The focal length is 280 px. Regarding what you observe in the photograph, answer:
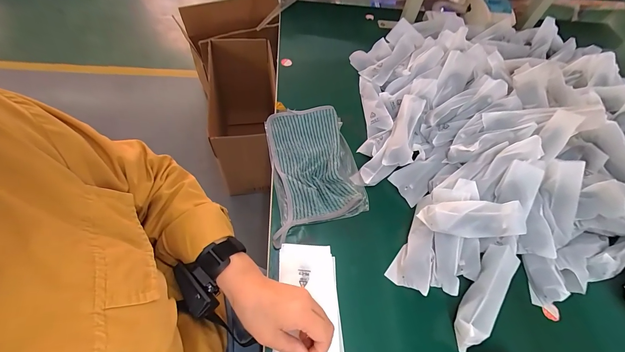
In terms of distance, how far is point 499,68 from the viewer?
524mm

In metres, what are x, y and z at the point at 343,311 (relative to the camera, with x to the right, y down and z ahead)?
(0.044, 0.193, 0.394)

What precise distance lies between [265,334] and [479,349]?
284 millimetres

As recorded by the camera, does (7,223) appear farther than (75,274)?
No

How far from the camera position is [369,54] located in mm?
625

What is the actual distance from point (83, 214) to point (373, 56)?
23.52 inches

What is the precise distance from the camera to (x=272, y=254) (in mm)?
405

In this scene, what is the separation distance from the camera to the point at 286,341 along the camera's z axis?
30.3cm

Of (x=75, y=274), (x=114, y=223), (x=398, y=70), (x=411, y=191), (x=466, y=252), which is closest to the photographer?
(x=75, y=274)

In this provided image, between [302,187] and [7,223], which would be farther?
[302,187]

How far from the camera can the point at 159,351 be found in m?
0.221

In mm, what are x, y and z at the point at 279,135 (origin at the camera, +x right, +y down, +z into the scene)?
(-61, -73, 501)

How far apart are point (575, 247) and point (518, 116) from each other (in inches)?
8.67

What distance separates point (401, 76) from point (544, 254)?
0.389 metres

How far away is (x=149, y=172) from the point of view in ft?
1.091

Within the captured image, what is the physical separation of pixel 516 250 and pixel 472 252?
0.270 feet

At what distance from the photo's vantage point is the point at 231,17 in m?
1.382

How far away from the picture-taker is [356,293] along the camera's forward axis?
402 mm

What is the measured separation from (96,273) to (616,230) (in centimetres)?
66.3

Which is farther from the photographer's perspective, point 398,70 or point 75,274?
point 398,70

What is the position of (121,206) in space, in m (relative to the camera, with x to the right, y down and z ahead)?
(-0.174, 0.028, 0.251)

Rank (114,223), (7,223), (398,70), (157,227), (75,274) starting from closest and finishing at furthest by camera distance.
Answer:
(7,223), (75,274), (114,223), (157,227), (398,70)

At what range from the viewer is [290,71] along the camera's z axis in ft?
2.171
